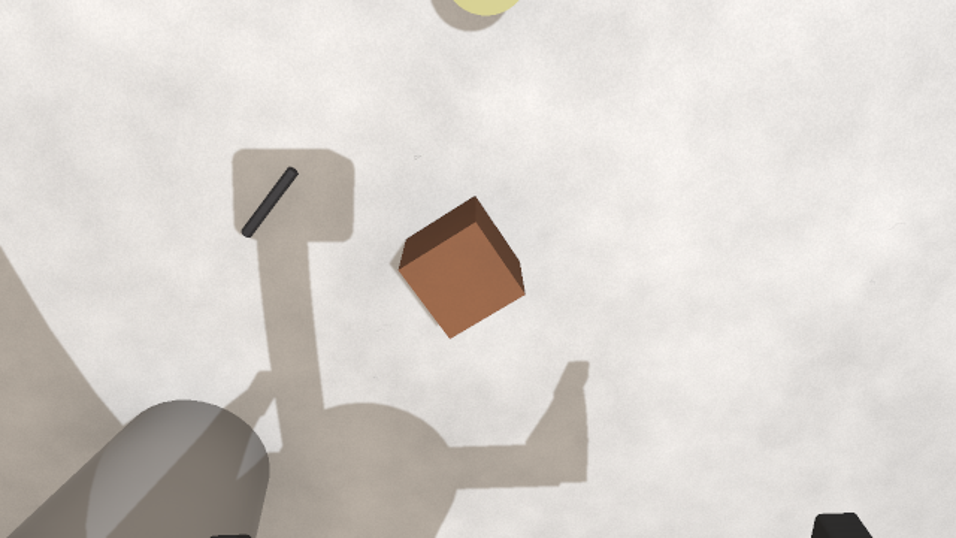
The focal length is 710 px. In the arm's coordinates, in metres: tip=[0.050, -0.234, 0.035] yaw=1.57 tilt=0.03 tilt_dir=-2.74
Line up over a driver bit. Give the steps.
Driver bit: pixel (269, 202)
Spot straight below the gripper: (505, 283)
Offset right in the picture ≈ -0.082 m
Offset up in the picture ≈ 0.023 m
Picture right, in the arm's axes = (cos(yaw), sin(yaw)) = (cos(1.57), sin(1.57)) = (0.001, 1.000)
Picture up, in the arm's axes = (-sin(yaw), cos(yaw)) = (-1.000, 0.001)
Move = offset right × picture right + offset up × picture up = -0.082 × (0.001, 1.000) + 0.023 × (-1.000, 0.001) = (-0.023, -0.082) m
Target = tip + move = (0.050, -0.234) + (-0.023, -0.082) = (0.027, -0.316) m
Length of the move = √((-0.023)² + (-0.082)²) = 0.085 m
Lined up before moving (within 0.02 m)? 0.085 ≥ 0.02, so no
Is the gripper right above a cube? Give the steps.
Cube: pixel (462, 268)
Spot straight below the gripper: (505, 283)
Offset right in the picture ≈ -0.014 m
Offset up in the picture ≈ 0.006 m
Picture right, in the arm's axes = (cos(yaw), sin(yaw)) = (cos(1.57), sin(1.57)) = (0.001, 1.000)
Picture up, in the arm's axes = (-sin(yaw), cos(yaw)) = (-1.000, 0.001)
Move = offset right × picture right + offset up × picture up = -0.014 × (0.001, 1.000) + 0.006 × (-1.000, 0.001) = (-0.006, -0.014) m
Target = tip + move = (0.050, -0.234) + (-0.006, -0.014) = (0.044, -0.248) m
Length of the move = √((-0.006)² + (-0.014)²) = 0.015 m
Lined up (within 0.02 m)? 0.015 < 0.02, so yes
